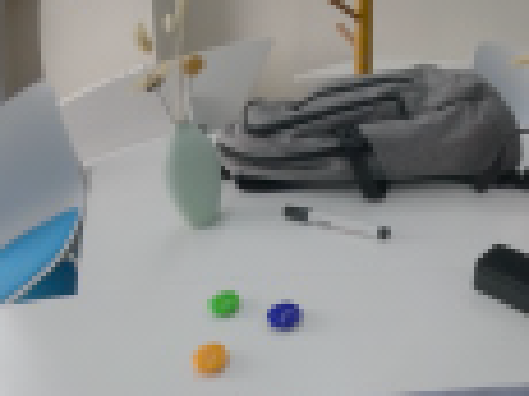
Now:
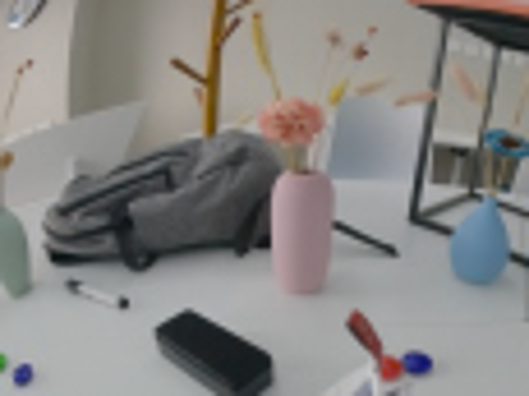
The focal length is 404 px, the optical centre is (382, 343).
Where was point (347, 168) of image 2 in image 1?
hidden
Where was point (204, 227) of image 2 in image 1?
[447, 160]
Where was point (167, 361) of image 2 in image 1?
[488, 296]
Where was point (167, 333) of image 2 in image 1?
[494, 267]
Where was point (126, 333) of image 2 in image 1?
[410, 265]
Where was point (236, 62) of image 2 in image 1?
hidden
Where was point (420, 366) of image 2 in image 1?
out of view
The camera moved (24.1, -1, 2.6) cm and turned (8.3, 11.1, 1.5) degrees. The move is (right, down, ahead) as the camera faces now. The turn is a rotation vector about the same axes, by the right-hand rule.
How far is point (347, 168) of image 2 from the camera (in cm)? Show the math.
Match in image 1: hidden, so can't triangulate
Estimated depth ~ 142.2 cm
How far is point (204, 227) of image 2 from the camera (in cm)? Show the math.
Match in image 1: (447, 160)
Lens distortion: too large to triangulate
Estimated depth ~ 53.4 cm
